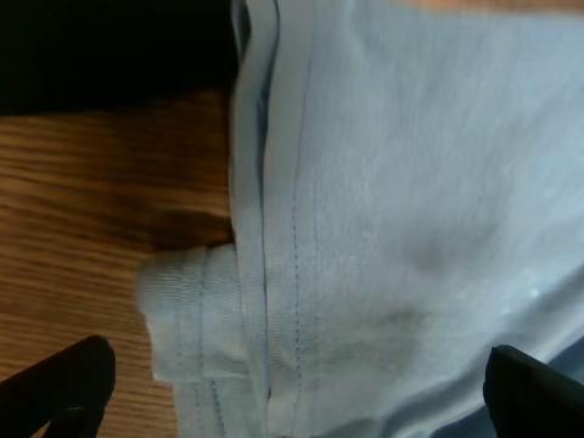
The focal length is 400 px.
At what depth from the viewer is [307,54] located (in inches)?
4.35

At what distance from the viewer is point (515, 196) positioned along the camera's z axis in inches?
4.74

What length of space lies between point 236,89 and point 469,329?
0.11m

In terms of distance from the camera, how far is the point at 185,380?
13.4cm

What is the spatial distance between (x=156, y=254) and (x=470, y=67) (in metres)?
0.11

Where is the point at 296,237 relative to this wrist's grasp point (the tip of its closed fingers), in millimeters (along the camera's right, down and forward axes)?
(0, -28, 28)

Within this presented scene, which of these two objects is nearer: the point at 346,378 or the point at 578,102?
the point at 578,102

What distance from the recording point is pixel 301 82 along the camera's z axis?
4.43 inches

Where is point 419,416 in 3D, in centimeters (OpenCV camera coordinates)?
(4.6, 7.2, 14.2)

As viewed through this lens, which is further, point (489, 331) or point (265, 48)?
point (489, 331)

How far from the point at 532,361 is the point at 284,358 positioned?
3.03 inches

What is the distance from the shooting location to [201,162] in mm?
119

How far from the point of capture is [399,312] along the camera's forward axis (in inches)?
5.15

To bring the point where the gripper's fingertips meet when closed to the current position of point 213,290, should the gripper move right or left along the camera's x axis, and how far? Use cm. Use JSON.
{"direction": "left", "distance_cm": 2.6}

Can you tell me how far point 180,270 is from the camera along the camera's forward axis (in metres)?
0.12

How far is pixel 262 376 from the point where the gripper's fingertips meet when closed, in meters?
0.05

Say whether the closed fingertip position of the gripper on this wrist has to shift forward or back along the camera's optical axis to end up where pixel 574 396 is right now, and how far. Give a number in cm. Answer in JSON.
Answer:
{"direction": "back", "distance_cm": 2.9}

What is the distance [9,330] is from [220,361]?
71 mm

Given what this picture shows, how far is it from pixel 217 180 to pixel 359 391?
3.45 inches

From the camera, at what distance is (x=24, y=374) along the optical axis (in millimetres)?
73

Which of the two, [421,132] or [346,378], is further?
[346,378]

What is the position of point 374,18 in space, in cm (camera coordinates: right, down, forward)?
(2.3, -5.5, 10.8)

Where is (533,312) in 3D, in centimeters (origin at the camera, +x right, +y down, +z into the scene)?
(8.3, 3.2, 13.2)

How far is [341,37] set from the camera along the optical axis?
0.11 m

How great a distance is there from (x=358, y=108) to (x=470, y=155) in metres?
0.04
